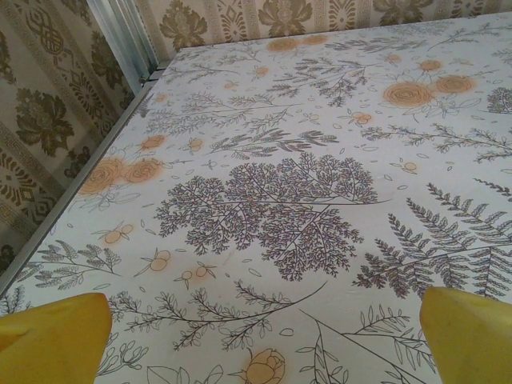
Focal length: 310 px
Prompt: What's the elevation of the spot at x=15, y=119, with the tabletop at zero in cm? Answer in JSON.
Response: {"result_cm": 3.7}

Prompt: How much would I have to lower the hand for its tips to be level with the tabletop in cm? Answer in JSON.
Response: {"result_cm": 7.3}

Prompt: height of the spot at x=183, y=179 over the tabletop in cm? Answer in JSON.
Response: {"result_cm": 0.0}

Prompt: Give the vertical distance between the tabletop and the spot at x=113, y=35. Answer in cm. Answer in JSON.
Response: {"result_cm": 3.9}

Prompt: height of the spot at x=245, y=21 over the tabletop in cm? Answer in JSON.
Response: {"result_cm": 2.1}

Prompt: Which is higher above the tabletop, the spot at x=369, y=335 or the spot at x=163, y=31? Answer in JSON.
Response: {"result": "spot at x=163, y=31"}

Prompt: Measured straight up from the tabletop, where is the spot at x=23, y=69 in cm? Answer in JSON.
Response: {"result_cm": 6.5}

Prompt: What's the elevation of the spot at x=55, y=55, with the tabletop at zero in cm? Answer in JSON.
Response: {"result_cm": 5.8}

